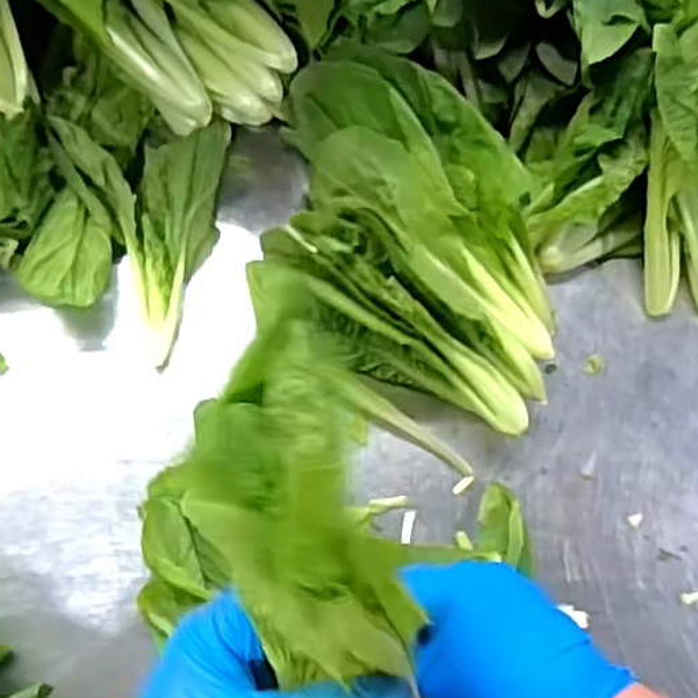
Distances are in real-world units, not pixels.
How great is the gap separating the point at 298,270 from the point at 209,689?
0.273 m

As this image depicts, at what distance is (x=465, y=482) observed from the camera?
1.632ft

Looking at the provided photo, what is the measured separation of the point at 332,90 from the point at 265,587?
1.055 feet

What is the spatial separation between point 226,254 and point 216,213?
0.025 meters

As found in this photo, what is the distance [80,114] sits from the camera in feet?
1.608

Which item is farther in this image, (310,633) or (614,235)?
(614,235)

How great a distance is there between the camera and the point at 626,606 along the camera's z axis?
0.488 m

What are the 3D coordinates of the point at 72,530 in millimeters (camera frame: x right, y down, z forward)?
(-161, 106, 477)

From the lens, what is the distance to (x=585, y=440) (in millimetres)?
511

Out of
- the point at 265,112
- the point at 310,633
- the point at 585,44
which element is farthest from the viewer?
the point at 265,112

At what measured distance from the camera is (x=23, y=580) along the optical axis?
0.466 m

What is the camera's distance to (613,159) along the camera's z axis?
1.587 feet

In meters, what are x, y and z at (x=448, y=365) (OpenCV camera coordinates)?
(0.056, 0.010, 0.464)

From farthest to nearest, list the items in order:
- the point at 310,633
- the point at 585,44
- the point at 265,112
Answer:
the point at 265,112, the point at 585,44, the point at 310,633

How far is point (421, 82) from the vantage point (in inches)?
18.46

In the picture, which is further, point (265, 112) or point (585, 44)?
point (265, 112)

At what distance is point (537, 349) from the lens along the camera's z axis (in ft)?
1.568

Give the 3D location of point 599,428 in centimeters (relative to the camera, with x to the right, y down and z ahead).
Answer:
(15.6, 5.0, 51.3)

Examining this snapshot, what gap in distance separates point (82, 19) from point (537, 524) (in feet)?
1.231

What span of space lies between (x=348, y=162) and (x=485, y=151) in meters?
0.083

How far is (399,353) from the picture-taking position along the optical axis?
19.35 inches

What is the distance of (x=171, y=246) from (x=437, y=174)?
0.515 ft
